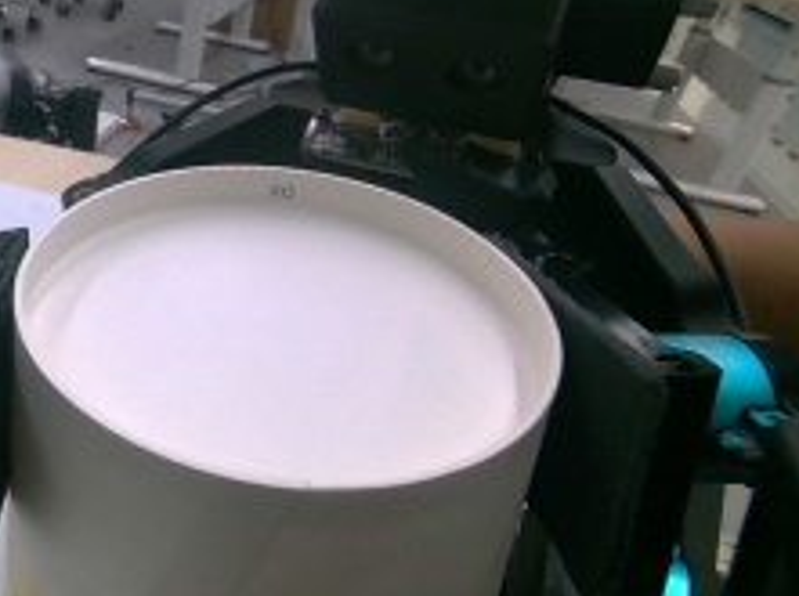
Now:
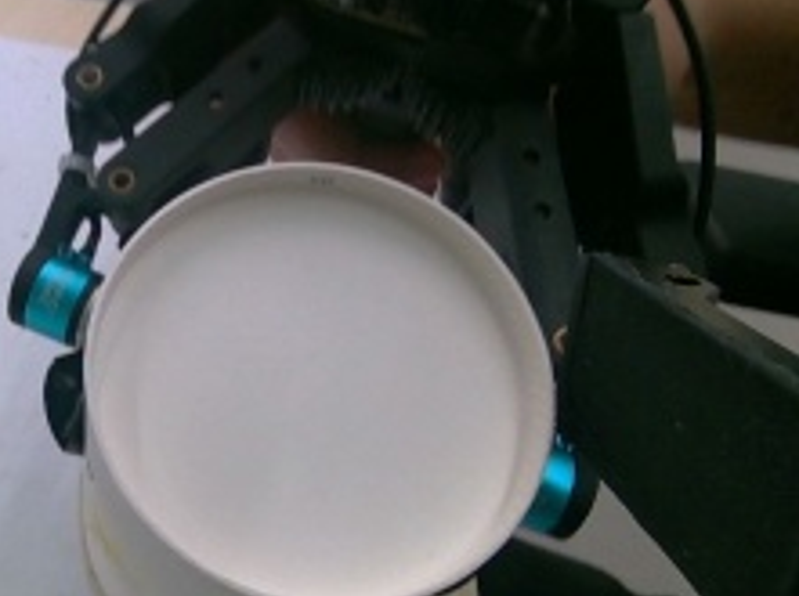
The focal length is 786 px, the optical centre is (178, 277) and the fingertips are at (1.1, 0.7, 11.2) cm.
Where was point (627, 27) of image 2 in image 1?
[607, 177]
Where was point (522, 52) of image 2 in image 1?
[505, 184]
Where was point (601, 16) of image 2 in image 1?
[580, 172]
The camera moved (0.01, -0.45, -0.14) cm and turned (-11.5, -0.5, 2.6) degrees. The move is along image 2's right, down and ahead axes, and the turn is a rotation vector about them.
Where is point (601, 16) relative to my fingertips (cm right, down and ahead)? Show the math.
Match in image 1: (580, 172)
Lens distortion: small, but there's too little parallax to triangulate reliably
Estimated depth ~ 13.9 cm
Right of the camera = (x - centre x) * depth / focal length = (601 - 178) * 13.9 / 786 = 7.5 cm
Down from the camera = (y - centre y) * depth / focal length = (16 - 277) * 13.9 / 786 = -4.6 cm
From the fingertips = (right, down, depth) - fingertips = (7.5, -4.6, 13.9) - (1.1, 0.7, 11.2) = (6.4, -5.3, 2.7) cm
Is that point where the fingertips would close? no
